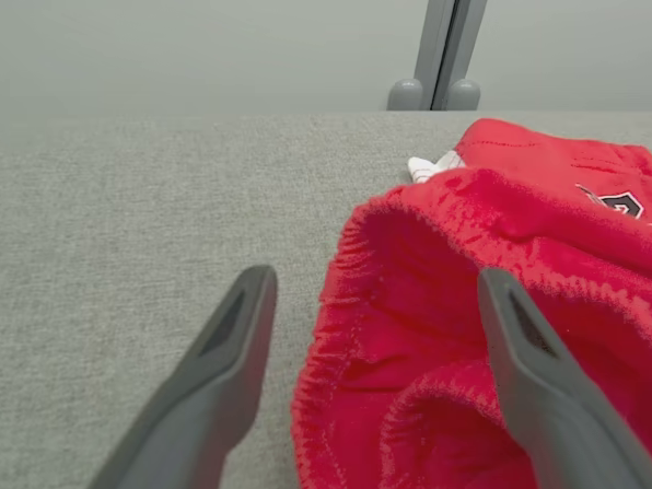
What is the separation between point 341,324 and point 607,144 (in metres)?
0.20

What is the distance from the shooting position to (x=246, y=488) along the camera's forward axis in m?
0.14

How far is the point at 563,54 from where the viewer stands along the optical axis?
0.60 m

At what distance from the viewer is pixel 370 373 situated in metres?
0.14

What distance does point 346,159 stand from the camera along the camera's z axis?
0.893ft

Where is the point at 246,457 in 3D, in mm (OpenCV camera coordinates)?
(-21, 59, 149)

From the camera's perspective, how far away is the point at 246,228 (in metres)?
0.23

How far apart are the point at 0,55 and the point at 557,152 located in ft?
1.75

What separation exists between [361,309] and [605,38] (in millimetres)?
616

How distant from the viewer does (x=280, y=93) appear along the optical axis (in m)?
0.60

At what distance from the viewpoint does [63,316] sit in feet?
0.61

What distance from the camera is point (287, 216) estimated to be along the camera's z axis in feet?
0.76

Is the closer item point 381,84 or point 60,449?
point 60,449

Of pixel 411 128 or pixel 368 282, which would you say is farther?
pixel 411 128

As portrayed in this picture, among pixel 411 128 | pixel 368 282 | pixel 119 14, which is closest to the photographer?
pixel 368 282

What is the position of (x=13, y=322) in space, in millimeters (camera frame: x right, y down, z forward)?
(-101, 25, 186)

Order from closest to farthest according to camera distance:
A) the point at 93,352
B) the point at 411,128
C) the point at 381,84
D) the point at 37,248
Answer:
the point at 93,352, the point at 37,248, the point at 411,128, the point at 381,84

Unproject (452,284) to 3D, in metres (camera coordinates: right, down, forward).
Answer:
(0.030, 0.009, 0.122)

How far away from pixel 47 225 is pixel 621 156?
0.872 ft

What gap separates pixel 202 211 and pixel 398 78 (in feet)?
1.40

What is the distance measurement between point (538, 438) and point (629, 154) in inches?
9.43

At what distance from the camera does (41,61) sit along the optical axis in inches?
21.68

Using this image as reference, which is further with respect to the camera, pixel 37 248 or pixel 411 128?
pixel 411 128
